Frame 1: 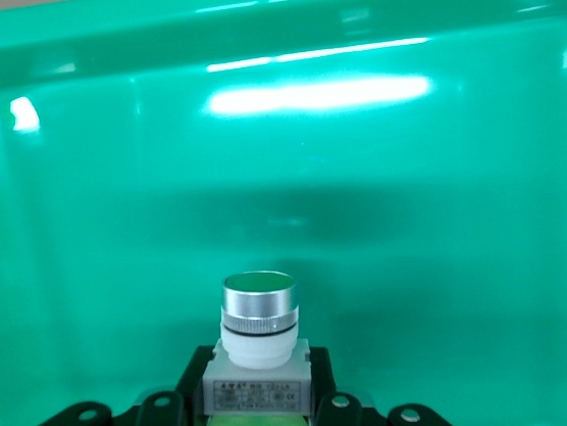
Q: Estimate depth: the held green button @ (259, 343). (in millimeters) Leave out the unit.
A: 136
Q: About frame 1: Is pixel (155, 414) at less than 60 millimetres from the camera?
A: no
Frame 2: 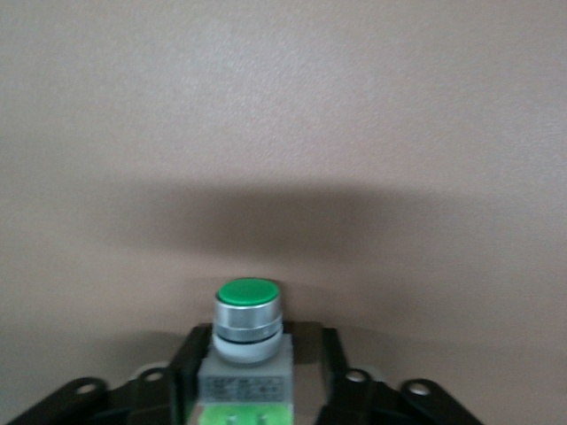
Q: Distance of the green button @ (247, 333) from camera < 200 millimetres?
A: yes
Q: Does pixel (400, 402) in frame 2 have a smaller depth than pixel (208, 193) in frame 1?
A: yes
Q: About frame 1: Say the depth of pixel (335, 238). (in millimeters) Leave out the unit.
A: 196
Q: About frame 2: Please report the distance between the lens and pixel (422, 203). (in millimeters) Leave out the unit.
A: 146
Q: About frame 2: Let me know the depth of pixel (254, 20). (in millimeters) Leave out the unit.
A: 131
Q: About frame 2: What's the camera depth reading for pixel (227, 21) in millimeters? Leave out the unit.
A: 131
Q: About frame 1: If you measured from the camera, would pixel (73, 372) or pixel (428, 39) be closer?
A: pixel (428, 39)
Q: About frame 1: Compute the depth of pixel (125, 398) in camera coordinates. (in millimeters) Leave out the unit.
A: 221
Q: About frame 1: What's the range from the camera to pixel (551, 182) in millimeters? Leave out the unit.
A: 183
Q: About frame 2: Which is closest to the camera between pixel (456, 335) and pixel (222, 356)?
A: pixel (222, 356)
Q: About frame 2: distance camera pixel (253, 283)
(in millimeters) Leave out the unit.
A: 144
